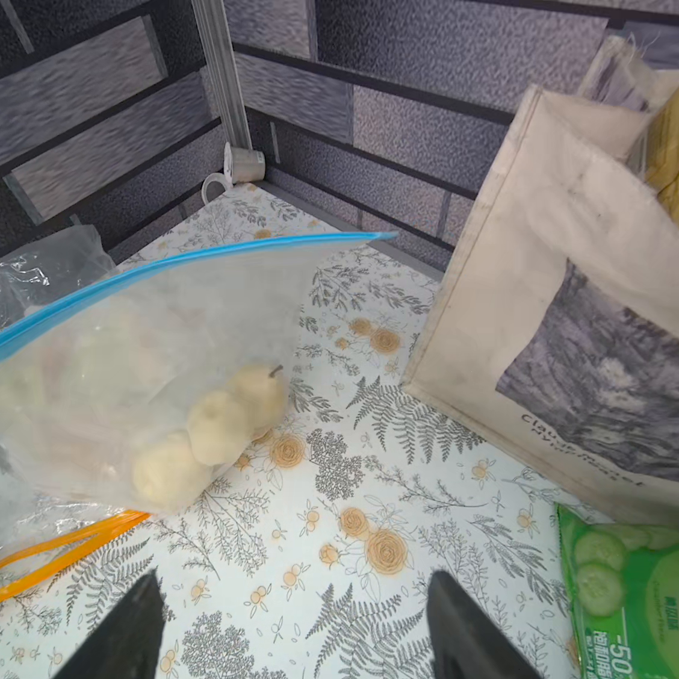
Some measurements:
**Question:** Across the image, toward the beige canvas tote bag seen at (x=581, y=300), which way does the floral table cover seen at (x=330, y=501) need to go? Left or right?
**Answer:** right

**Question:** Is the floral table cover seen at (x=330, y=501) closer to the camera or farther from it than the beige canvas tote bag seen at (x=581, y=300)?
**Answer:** farther

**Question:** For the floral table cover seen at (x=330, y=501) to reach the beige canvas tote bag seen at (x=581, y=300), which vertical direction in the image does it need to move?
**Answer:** up

